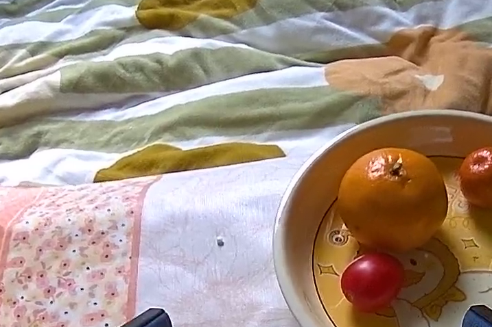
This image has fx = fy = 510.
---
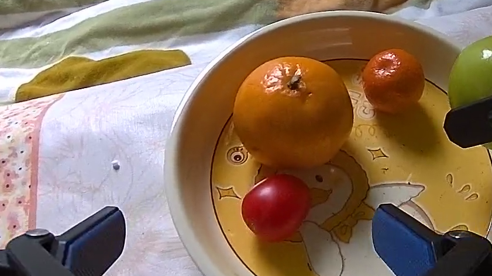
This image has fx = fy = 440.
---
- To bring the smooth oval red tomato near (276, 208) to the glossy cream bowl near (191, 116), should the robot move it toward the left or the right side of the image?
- left
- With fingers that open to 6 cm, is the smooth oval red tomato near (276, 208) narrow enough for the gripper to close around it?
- yep
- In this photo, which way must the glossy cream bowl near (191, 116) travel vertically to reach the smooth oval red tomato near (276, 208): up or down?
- down
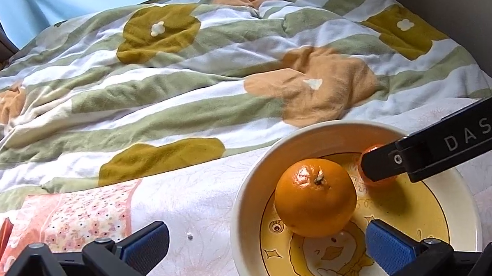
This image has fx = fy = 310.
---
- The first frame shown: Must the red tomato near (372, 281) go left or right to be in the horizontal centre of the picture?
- left
